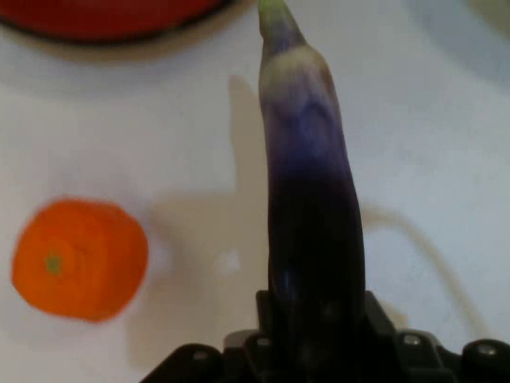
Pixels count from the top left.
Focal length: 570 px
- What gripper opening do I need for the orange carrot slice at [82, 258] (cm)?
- 6.7 centimetres
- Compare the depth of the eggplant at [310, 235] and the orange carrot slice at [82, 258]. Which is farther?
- the orange carrot slice
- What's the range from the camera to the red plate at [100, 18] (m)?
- 0.294 metres
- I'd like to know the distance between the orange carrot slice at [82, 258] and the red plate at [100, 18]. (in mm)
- 126 millimetres
